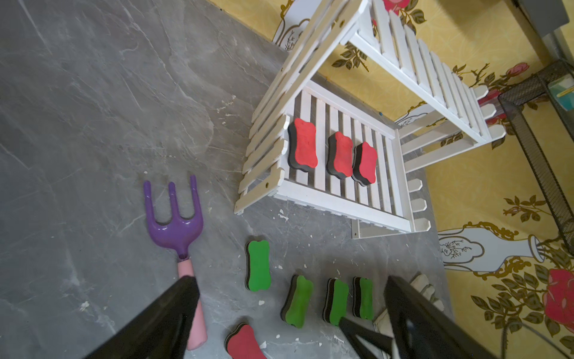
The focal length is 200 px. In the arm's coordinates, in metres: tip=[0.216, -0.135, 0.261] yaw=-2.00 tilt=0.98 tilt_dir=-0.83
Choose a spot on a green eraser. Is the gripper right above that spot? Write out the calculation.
Green eraser: at (294, 310)
Where the gripper would land: (202, 272)
Offset right in the picture ≈ 0.148 m
Offset up in the picture ≈ -0.055 m
Picture right, in the arm's axes = (cos(yaw), sin(yaw)) = (cos(-2.00), sin(-2.00)) = (-0.416, -0.909)
Picture up, in the arm's axes = (-sin(yaw), cos(yaw)) = (0.909, -0.416)
Move = offset right × picture right + offset up × picture up = 0.148 × (-0.416, -0.909) + (-0.055) × (0.909, -0.416) = (-0.112, -0.112) m
Target = tip + move = (0.216, -0.135) + (-0.112, -0.112) = (0.104, -0.247) m
Distance to move = √((-0.112)² + (-0.112)²) = 0.158 m
Lined up (within 0.02 m)? 0.158 ≥ 0.02, so no
